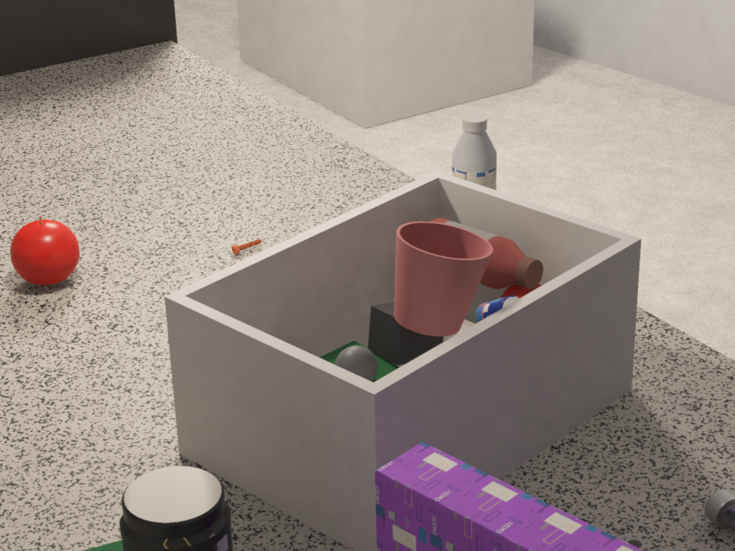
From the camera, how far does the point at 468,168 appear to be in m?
1.83

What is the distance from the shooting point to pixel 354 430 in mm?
1264

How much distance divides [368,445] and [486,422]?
15.1 centimetres

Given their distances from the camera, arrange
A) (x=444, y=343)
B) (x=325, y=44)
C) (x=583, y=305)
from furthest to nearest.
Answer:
(x=325, y=44) > (x=583, y=305) > (x=444, y=343)

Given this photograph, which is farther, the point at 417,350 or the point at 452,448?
the point at 417,350

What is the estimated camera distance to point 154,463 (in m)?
1.45

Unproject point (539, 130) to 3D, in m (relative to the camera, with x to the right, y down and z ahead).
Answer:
(0.466, -0.392, 4.142)

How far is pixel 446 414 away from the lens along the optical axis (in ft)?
4.32

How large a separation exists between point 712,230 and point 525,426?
7.390 ft

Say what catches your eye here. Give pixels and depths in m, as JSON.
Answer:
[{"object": "bolt", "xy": [245, 246], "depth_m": 1.854}, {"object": "ball", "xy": [358, 361], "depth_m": 1.398}]

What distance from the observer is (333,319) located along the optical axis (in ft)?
5.12

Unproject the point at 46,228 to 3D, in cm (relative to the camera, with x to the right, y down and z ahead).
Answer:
(-37.0, -5.4, 175.9)

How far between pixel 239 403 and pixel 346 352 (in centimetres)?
11.2

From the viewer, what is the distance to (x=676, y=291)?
329.3cm

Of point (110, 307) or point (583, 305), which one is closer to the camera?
point (583, 305)

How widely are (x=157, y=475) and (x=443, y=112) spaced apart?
10.427 feet

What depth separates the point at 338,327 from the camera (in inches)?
61.77

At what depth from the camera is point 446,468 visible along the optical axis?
3.694ft
